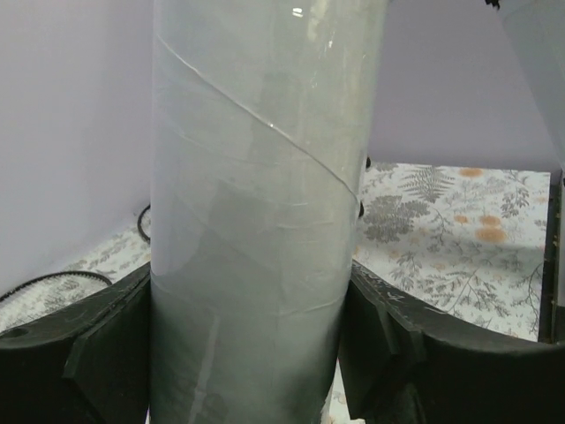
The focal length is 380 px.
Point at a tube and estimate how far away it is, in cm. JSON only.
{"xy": [266, 64], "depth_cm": 7.7}
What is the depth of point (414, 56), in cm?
72.3
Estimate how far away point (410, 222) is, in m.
0.61
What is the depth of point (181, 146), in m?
0.09
